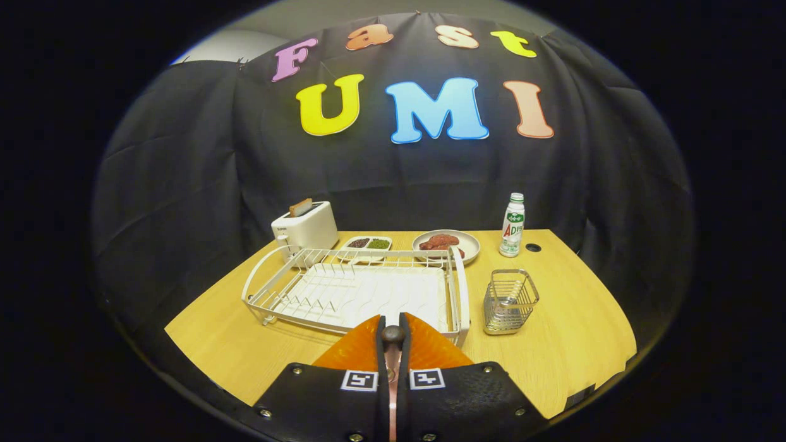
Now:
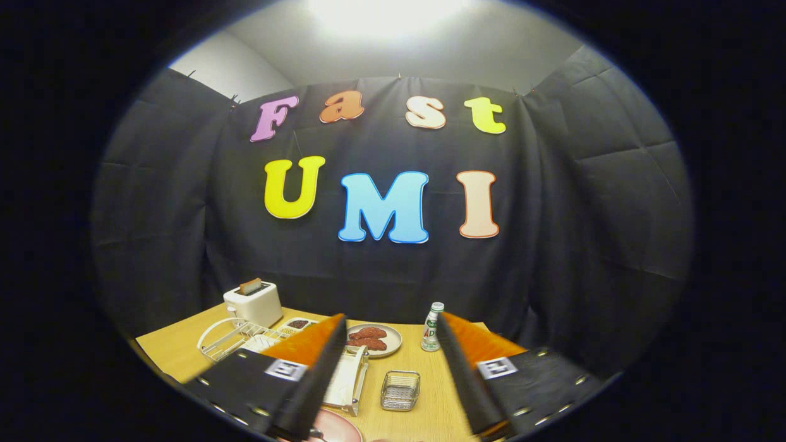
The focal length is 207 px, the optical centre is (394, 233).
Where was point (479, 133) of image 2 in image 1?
[513, 55]
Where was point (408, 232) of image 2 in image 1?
[467, 128]
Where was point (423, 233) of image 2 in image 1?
[482, 129]
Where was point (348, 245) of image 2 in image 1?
[404, 148]
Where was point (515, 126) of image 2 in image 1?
[544, 56]
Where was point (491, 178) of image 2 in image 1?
[536, 88]
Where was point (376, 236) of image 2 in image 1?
[434, 134]
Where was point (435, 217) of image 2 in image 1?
[490, 118]
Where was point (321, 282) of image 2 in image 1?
[379, 194]
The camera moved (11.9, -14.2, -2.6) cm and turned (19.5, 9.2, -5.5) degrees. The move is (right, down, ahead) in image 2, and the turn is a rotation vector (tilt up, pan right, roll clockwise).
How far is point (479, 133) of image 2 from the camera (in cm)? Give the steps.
In image 1: (513, 55)
Lens distortion: too large to triangulate
Depth by eye ≈ 75.7 cm
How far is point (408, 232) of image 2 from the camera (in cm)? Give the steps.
In image 1: (467, 128)
Lens distortion: too large to triangulate
Depth by eye ≈ 76.2 cm
